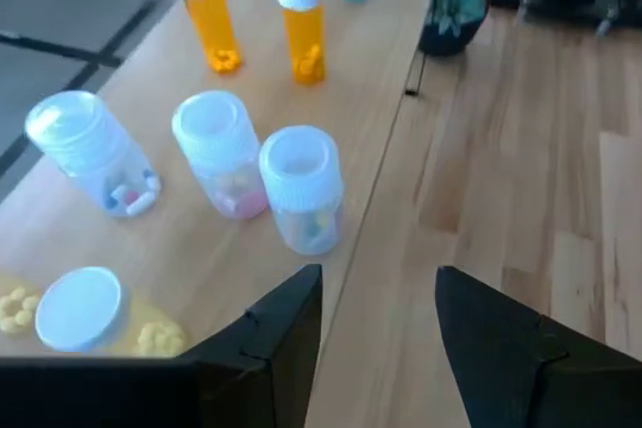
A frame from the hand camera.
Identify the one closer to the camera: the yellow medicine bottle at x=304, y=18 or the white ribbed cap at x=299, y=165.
white ribbed cap
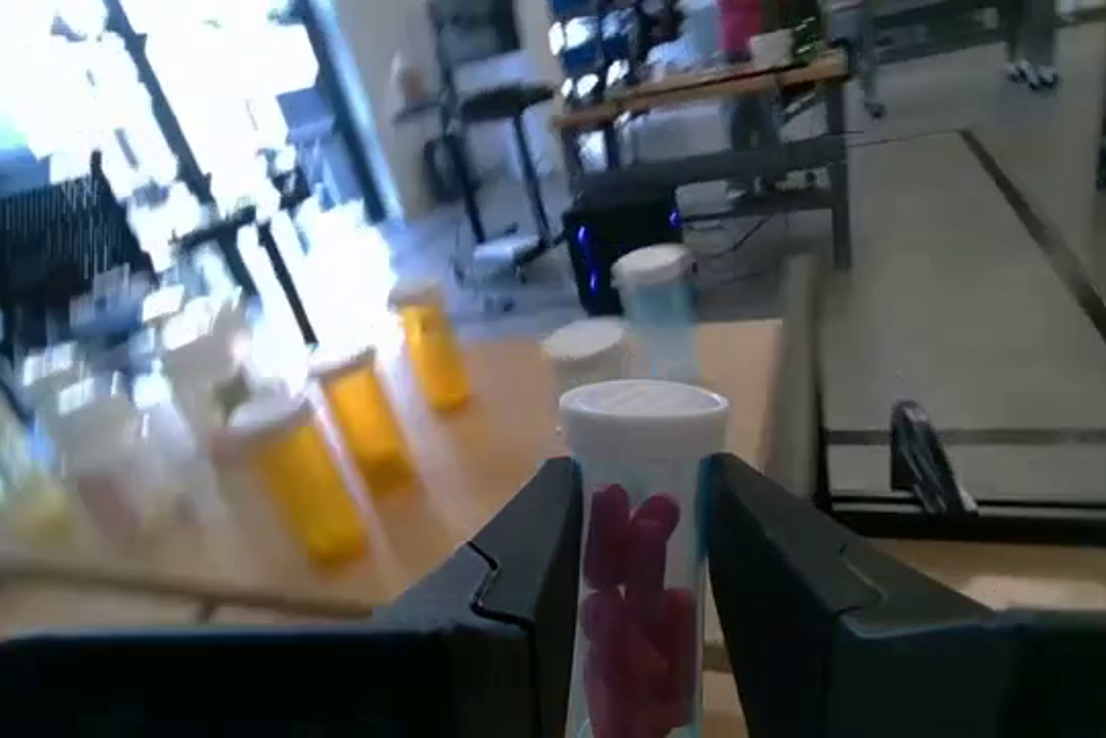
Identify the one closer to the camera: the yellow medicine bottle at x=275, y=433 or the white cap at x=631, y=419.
white cap
